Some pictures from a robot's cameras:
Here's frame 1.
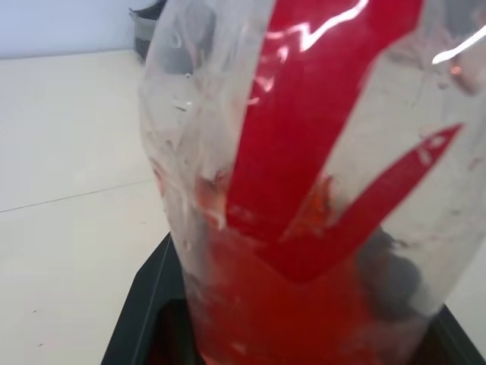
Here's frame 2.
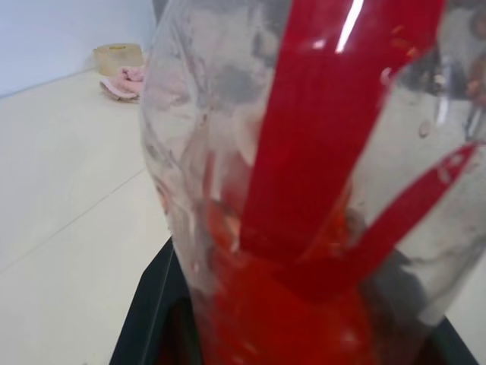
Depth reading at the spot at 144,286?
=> approximately 7.2cm
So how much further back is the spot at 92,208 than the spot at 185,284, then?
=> approximately 23.0cm
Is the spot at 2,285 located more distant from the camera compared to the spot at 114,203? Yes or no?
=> no
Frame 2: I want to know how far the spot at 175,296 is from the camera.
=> approximately 6.4cm
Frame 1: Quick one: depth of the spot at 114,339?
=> approximately 5.7cm
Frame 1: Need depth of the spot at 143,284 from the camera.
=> approximately 6.8cm
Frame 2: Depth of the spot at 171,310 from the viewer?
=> approximately 6.3cm
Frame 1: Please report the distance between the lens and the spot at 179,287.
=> approximately 6.5cm
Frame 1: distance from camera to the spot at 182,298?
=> approximately 6.4cm
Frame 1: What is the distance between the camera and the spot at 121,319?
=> approximately 6.0cm
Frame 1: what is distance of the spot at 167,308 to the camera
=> approximately 6.2cm
